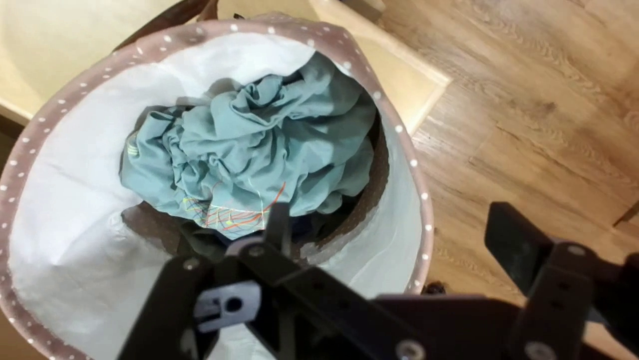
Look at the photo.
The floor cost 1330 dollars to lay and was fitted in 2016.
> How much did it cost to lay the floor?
It cost 1330 dollars.
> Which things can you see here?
A fabric basket, a teal garment, some darker cloth, a pale wooden surface, a wood floor and black gripper parts.
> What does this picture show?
A black gripper is held over a white-lined fabric basket with a crumpled teal garment inside, next to a pale piece of furniture on a wood floor.
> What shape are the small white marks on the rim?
They are round dots.
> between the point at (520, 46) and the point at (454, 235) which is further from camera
point at (454, 235)
